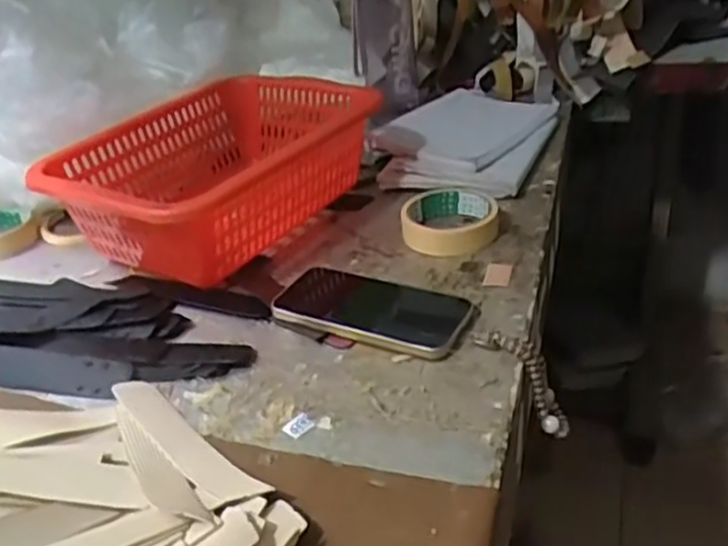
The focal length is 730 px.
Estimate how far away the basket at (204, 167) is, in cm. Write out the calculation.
Edges: (82, 233), (383, 98)
True size across the view ~ 33.7 cm
Size in the image = sqrt((383 - 82)**2 + (233 - 98)**2) = 330 px
Depth = focal length * true size / size in the image = 730 * 33.7 / 330 = 74.5 cm
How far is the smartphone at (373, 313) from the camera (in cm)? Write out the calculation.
Edges: (282, 292), (461, 332)
True size across the view ~ 15.1 cm
Size in the image = sqrt((461 - 282)**2 + (332 - 292)**2) = 183 px
Depth = focal length * true size / size in the image = 730 * 15.1 / 183 = 60.2 cm
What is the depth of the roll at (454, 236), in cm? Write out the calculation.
Edges: (400, 222), (499, 222)
True size across the view ~ 9.7 cm
Size in the image = 499 - 400 = 99 px
Depth = focal length * true size / size in the image = 730 * 9.7 / 99 = 71.5 cm
